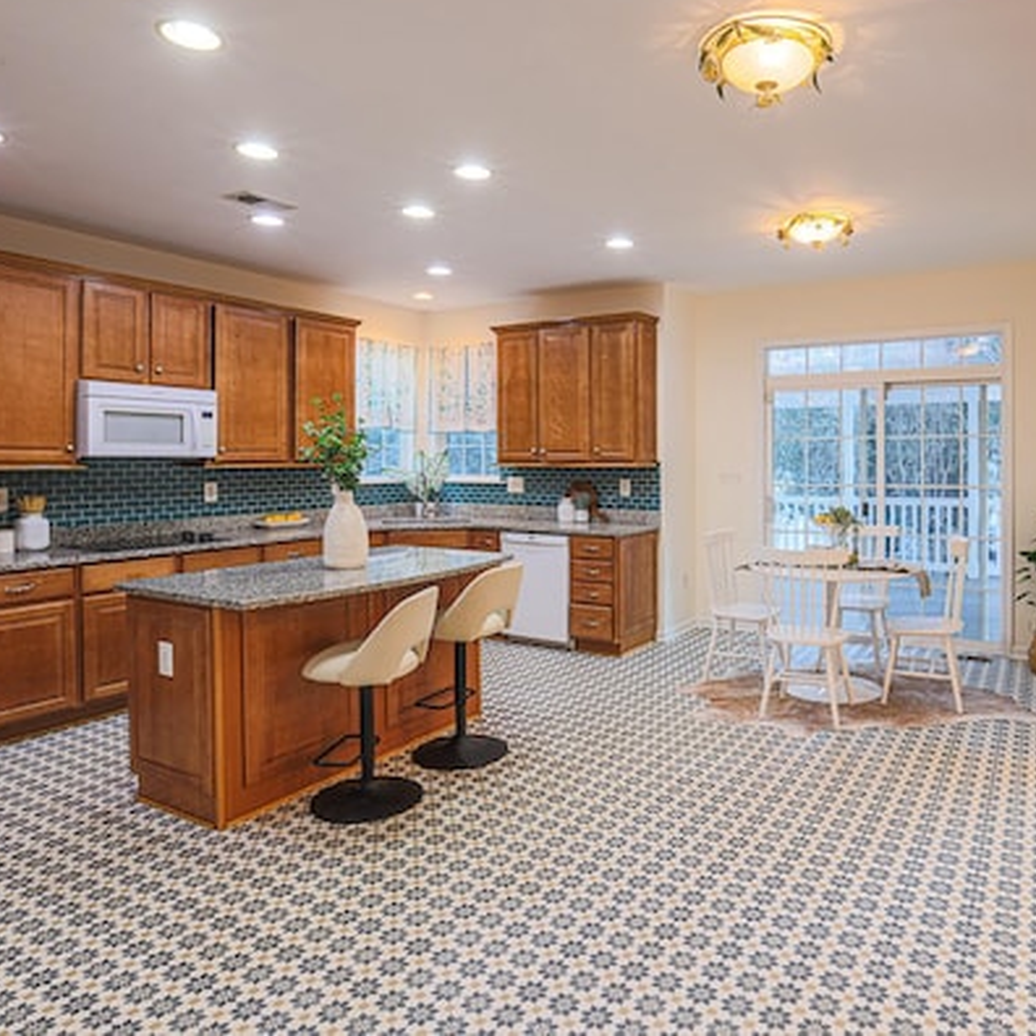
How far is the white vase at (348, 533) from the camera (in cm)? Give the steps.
Endpoints: (345, 489), (345, 570)
Physical span ≈ 35.9 cm
Apparent span = 570 - 489 = 81 px
Focal length ≈ 830 px
Depth = focal length · physical span / apparent span = 830 · 35.9 / 81 = 367.9 cm
